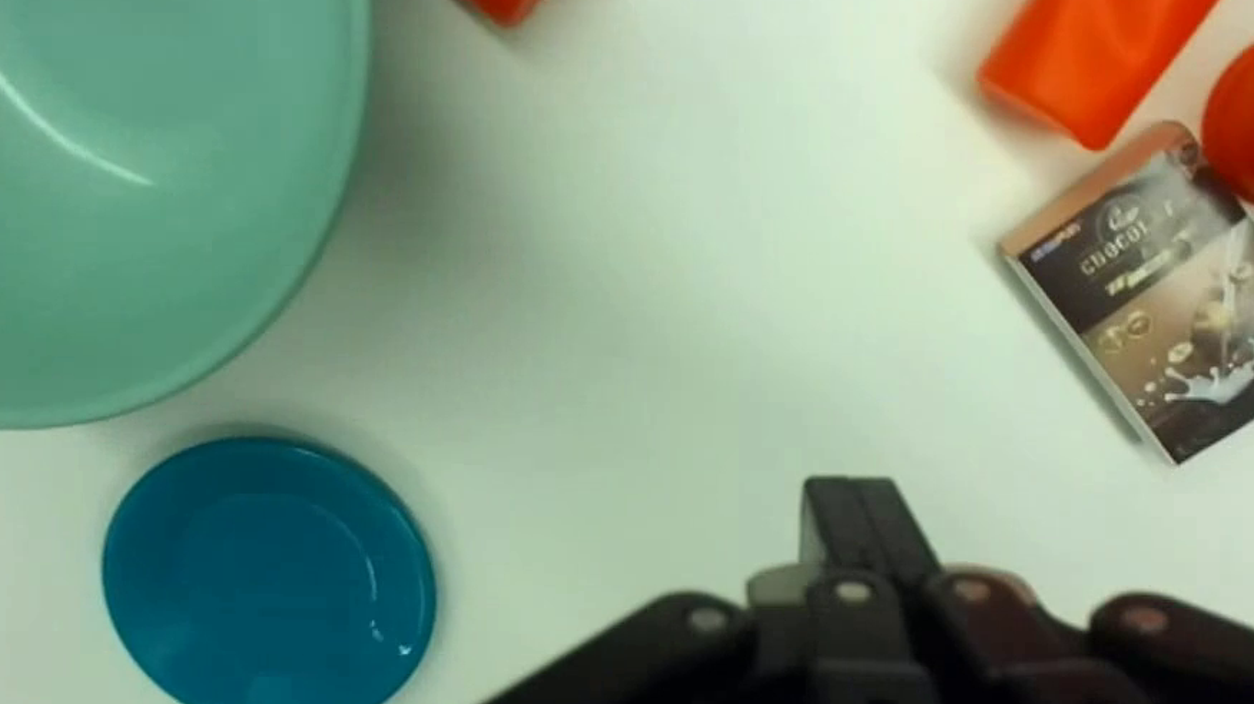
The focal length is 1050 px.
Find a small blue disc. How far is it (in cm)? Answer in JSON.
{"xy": [271, 585], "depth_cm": 32.4}
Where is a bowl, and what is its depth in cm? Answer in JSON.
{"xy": [19, 170], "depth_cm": 27.4}
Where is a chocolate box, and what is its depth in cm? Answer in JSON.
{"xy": [1175, 292], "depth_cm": 26.6}
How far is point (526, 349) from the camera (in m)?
0.298
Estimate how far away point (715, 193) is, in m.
0.280
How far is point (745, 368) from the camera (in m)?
0.297
